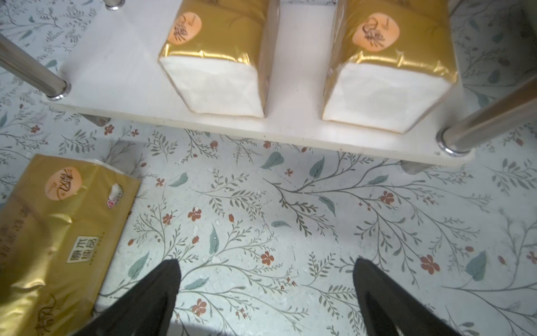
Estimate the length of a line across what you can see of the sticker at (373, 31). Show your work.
Actual size ~ 2.6 cm
Edges: (364, 21), (387, 47)
Size in pixels = sqrt((387 - 364)**2 + (47 - 21)**2) = 35 px
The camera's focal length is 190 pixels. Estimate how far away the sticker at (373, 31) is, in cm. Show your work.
Depth = focal length * actual size / size in pixels = 190 * 2.6 / 35 = 14.1 cm
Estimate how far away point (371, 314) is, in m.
0.083
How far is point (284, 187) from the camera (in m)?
0.251
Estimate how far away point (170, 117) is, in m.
0.219
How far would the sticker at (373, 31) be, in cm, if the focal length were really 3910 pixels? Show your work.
Depth = focal length * actual size / size in pixels = 3910 * 2.6 / 35 = 290.5 cm
